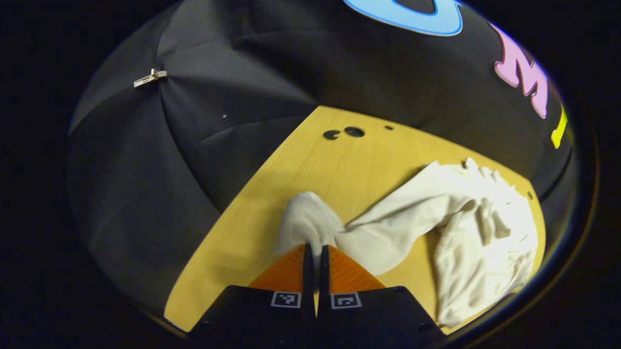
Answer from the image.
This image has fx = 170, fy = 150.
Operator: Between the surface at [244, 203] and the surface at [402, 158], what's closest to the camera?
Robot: the surface at [244, 203]
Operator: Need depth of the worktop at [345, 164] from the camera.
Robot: ~13.0 in
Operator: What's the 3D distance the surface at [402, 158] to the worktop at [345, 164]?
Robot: ~5.4 in
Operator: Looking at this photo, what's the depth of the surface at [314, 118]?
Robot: ~18.2 in
